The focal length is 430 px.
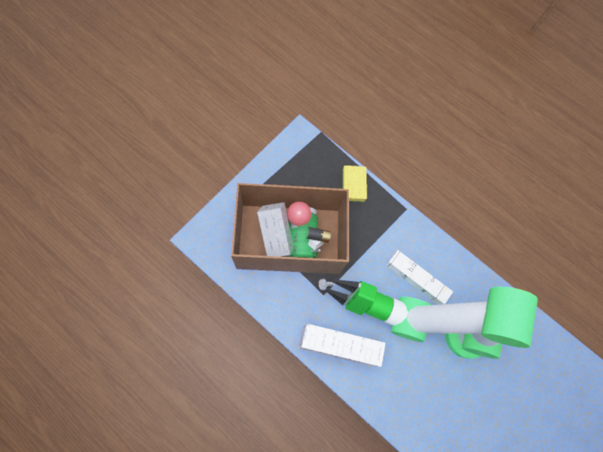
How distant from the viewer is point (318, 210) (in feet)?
4.32

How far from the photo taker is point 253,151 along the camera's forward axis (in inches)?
81.03

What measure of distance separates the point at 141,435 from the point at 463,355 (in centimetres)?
126.1

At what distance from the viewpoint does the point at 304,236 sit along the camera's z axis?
3.923 ft

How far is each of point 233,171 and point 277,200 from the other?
0.84 m

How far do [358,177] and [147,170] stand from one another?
3.671ft

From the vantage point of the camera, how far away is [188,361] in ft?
5.79

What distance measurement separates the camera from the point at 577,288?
196.5cm

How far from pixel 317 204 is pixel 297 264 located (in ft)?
0.69

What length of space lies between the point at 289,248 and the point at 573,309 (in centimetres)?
151.8

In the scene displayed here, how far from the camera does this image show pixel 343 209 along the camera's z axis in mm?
1212

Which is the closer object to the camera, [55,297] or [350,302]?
[350,302]

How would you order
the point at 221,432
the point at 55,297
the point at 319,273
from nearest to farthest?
the point at 319,273, the point at 221,432, the point at 55,297

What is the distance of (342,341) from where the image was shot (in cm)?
106.3

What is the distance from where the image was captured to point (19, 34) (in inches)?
85.12

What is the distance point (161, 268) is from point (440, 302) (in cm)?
119.0

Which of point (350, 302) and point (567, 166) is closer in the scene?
point (350, 302)

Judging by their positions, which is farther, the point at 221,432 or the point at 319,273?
the point at 221,432

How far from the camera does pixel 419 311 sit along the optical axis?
3.639 feet

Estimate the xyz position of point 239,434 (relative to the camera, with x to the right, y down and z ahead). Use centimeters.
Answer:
(-24.5, 82.2, 169.9)

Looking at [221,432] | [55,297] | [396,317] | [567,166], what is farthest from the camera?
[567,166]

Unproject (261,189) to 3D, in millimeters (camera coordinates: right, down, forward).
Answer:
(-110, -100, 1172)

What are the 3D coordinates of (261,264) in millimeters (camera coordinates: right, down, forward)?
(-108, 106, 1177)
